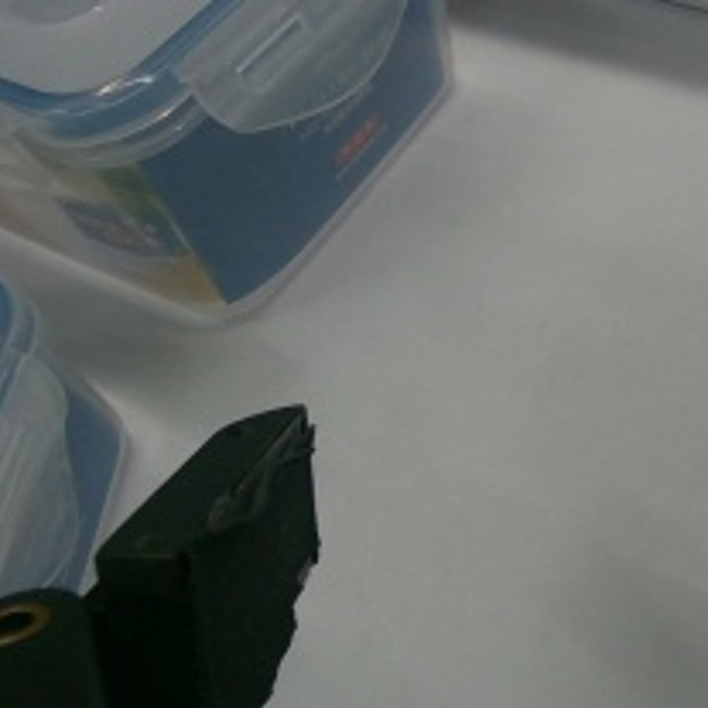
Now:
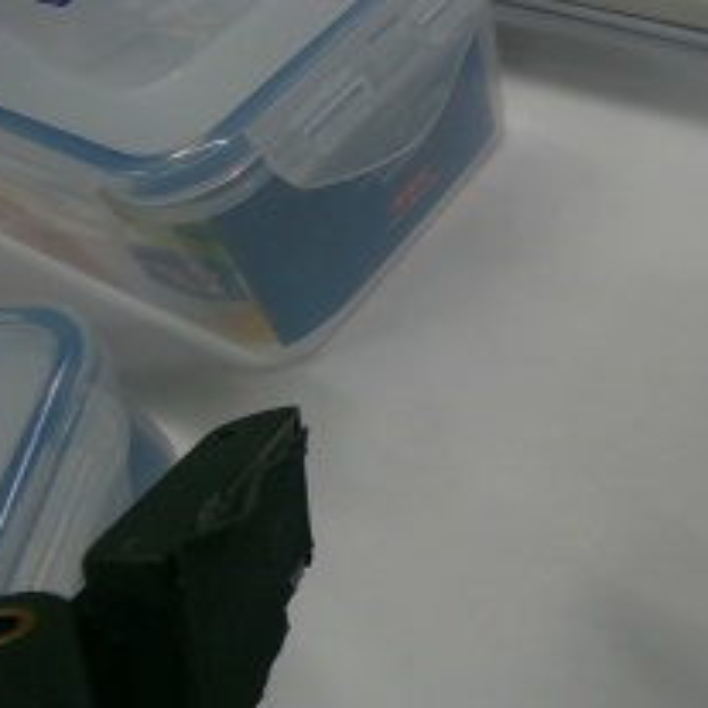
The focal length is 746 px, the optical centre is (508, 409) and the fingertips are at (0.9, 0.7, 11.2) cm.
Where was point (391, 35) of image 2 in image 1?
out of view
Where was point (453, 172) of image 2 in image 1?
[401, 123]
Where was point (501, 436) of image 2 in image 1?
[462, 403]
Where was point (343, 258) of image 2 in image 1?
[288, 210]
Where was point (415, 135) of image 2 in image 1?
[358, 79]
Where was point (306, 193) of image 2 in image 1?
[242, 138]
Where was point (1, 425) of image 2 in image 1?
out of view
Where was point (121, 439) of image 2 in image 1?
[57, 410]
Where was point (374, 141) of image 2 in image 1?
[314, 85]
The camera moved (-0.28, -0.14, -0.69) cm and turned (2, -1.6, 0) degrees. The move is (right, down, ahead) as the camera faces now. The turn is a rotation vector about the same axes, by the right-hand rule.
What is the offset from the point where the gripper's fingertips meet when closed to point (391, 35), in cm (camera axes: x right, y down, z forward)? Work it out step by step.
Same point in image 1: out of view, so can't triangulate
Depth by eye ≈ 16.3 cm
Right of the camera = (x - centre x) · depth / focal length = (391 - 508) · 16.3 / 746 = -2.6 cm
Down from the camera = (y - centre y) · depth / focal length = (35 - 409) · 16.3 / 746 = -8.2 cm
From the fingertips = (right, down, depth) - fingertips = (-2.6, -8.2, 16.3) - (0.9, 0.7, 11.2) = (-3.5, -8.9, 5.1) cm
Between the fingers? no
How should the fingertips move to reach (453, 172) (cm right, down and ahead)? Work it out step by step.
Same point in image 1: (401, 123)
Lens distortion: too large to triangulate
Depth by eye ≈ 21.6 cm
Right of the camera = (x - centre x) · depth / focal length = (453 - 508) · 21.6 / 746 = -1.6 cm
Down from the camera = (y - centre y) · depth / focal length = (172 - 409) · 21.6 / 746 = -6.9 cm
From the fingertips = (right, down, depth) - fingertips = (-1.6, -6.9, 21.6) - (0.9, 0.7, 11.2) = (-2.5, -7.6, 10.4) cm
Between the fingers? no
